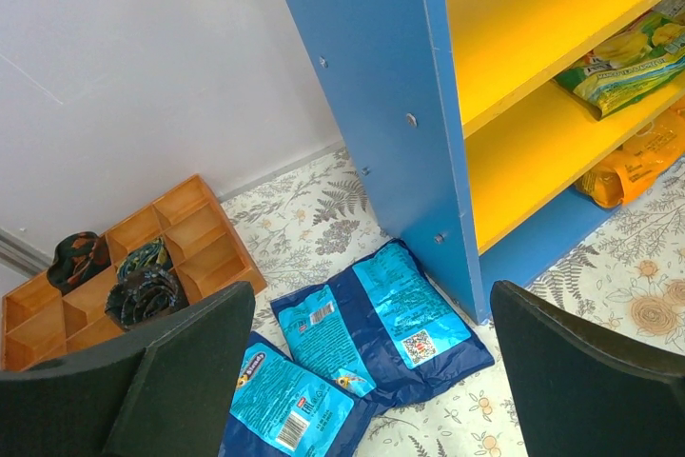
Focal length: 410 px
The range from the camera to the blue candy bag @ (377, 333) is 43.5 cm.
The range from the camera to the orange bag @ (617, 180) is 45.9 cm.
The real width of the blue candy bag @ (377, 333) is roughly 16.3 cm.
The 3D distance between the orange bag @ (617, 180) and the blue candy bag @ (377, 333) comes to 31.9 cm.
